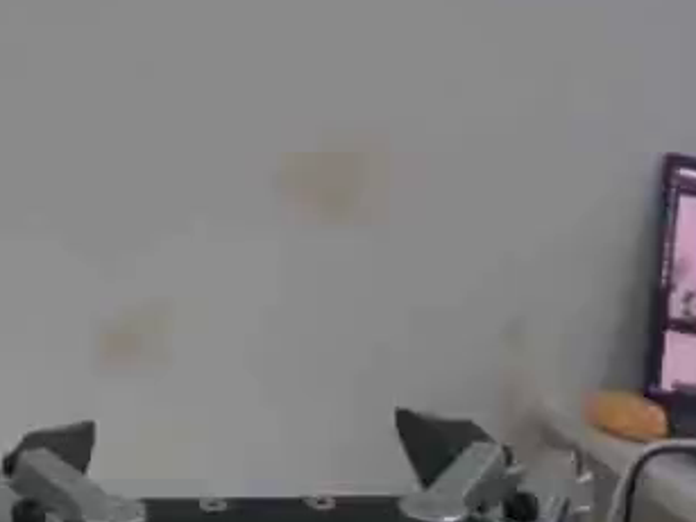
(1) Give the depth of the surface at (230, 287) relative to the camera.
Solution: 26.7 inches, roughly.
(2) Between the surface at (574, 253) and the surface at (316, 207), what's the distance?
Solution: Somewhere around 10.0 inches.
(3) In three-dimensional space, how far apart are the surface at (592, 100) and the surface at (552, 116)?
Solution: They're about 1.7 inches apart.
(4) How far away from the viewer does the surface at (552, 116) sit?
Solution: Roughly 28.9 inches from the viewpoint.
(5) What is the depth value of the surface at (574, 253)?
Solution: I'd say 29.6 inches.
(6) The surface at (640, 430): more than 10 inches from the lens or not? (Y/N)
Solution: Y
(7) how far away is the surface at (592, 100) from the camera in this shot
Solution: 29.3 inches or so.
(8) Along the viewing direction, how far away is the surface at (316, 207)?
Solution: Its depth is about 27.1 inches.
